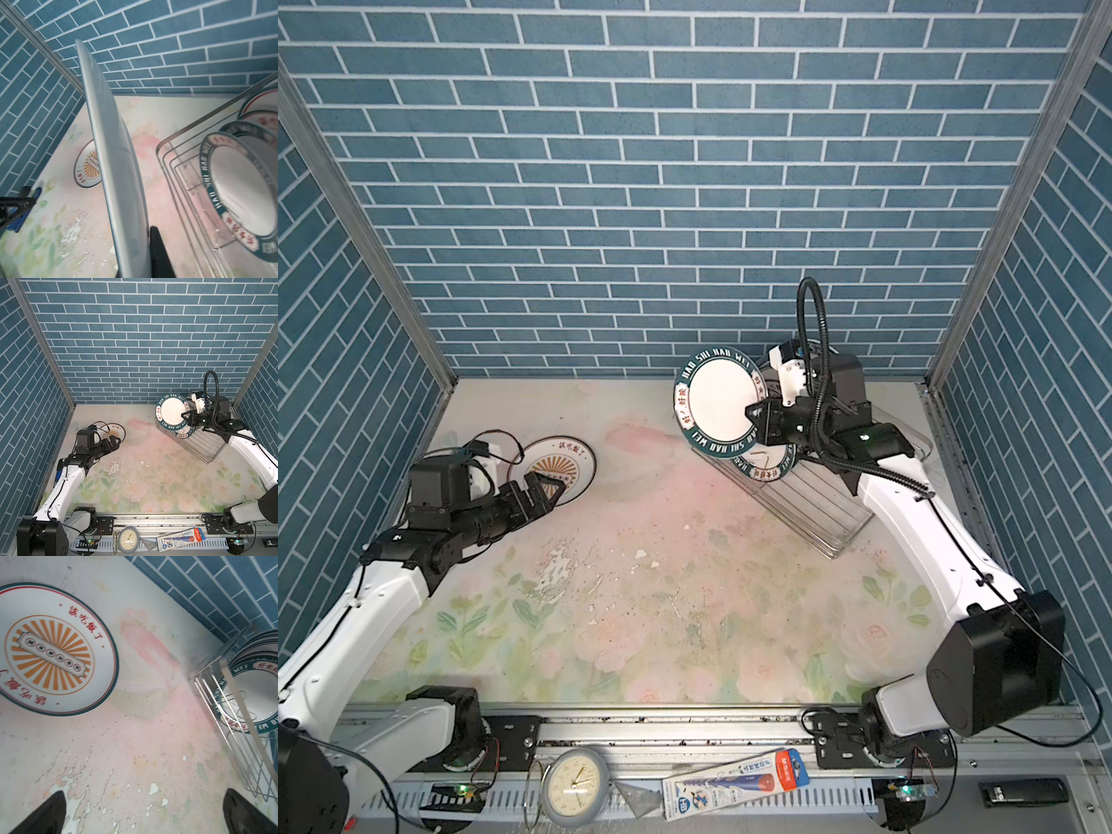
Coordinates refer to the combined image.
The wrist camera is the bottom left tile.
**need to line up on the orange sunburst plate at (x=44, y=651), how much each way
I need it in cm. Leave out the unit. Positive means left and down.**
13.8, -4.7

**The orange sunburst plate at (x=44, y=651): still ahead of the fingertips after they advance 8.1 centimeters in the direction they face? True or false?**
true

